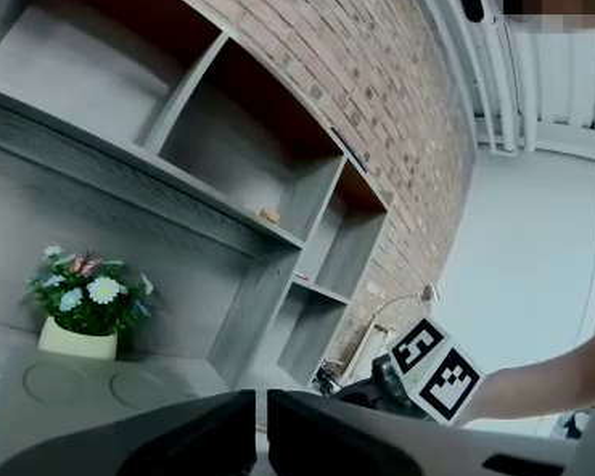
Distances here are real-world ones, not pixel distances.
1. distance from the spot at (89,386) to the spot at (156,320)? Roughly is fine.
225 mm
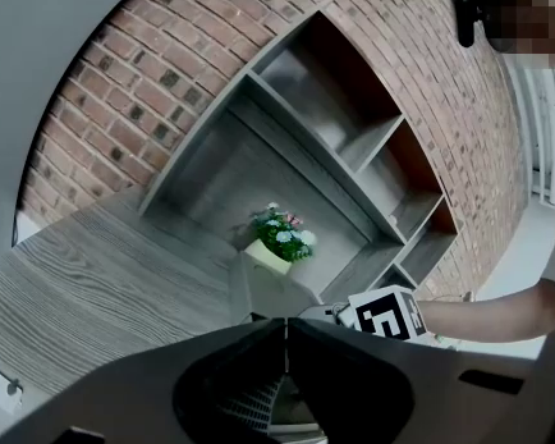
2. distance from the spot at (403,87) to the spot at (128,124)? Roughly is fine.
827 mm
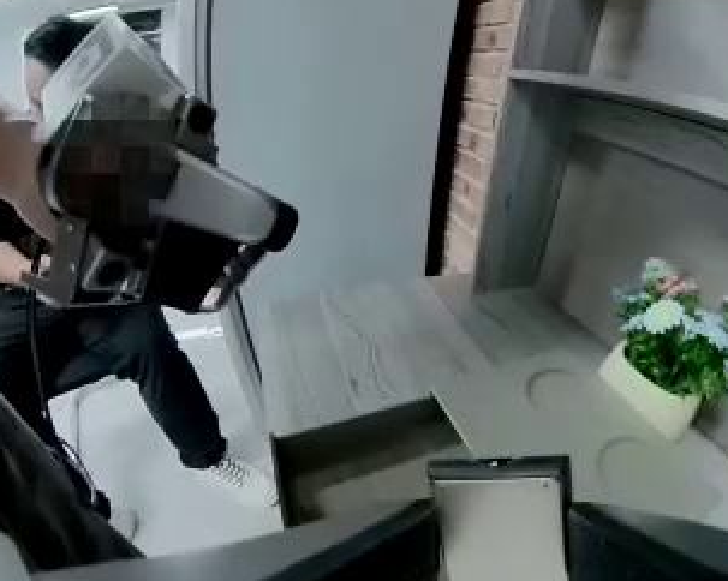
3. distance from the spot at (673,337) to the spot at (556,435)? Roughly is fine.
148 mm
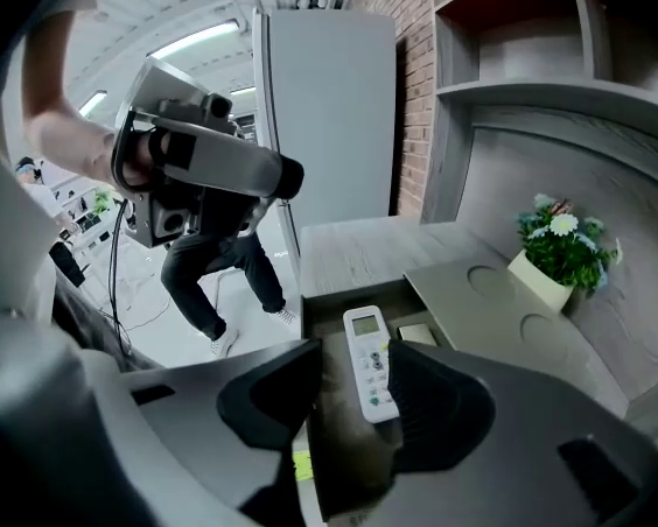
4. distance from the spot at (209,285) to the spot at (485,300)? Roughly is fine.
1754 mm
